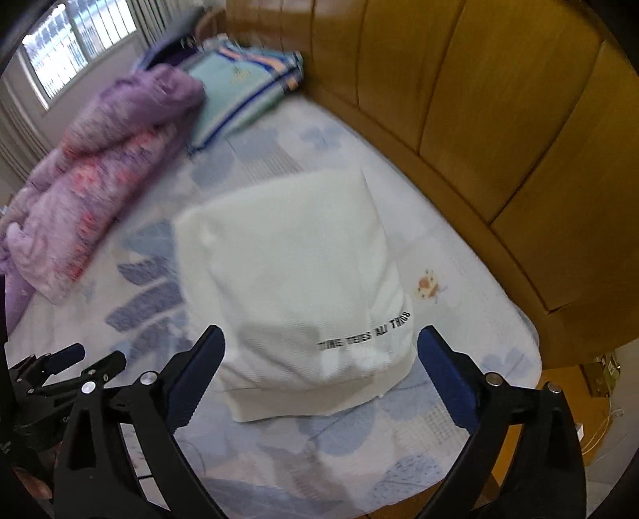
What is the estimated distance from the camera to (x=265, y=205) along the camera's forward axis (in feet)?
1.06

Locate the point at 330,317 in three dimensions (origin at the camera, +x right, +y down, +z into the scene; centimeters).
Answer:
(1.3, 6.9, 28.9)

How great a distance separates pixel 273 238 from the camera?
31.4cm

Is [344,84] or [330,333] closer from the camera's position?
[330,333]

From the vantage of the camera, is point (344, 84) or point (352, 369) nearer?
point (352, 369)

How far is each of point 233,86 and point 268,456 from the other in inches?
33.50

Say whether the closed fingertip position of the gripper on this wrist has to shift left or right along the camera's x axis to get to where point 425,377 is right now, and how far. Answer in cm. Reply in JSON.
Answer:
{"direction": "right", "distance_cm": 15.7}

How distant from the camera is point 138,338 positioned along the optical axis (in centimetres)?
38.7

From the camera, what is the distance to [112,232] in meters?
0.51

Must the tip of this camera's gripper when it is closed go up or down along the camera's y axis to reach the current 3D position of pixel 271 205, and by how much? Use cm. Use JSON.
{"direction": "up", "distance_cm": 11.0}

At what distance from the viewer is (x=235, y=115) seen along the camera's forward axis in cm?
53.6

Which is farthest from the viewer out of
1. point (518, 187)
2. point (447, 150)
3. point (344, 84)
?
point (344, 84)

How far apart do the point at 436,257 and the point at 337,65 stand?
1.398ft

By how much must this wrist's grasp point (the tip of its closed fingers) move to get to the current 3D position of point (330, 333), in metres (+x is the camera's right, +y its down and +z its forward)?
(0.012, 0.051, 0.157)

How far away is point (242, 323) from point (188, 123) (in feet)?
1.95

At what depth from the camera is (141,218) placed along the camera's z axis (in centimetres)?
51.1

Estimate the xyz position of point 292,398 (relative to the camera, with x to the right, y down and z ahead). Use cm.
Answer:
(-3.8, 19.7, 31.1)

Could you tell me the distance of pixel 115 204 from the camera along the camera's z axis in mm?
459

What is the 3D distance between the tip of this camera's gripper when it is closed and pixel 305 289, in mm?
170

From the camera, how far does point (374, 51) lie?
0.964ft

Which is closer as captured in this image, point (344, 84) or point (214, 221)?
point (214, 221)

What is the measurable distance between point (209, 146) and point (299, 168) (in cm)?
28.3

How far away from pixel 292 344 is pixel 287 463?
0.22m

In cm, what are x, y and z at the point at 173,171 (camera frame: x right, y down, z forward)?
(-40.3, -24.4, 56.3)

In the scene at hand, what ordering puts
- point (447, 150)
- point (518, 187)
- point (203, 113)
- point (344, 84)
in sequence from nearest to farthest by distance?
point (518, 187) < point (447, 150) < point (344, 84) < point (203, 113)

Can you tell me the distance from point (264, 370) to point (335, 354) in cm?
9.5

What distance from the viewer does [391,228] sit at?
41.0 centimetres
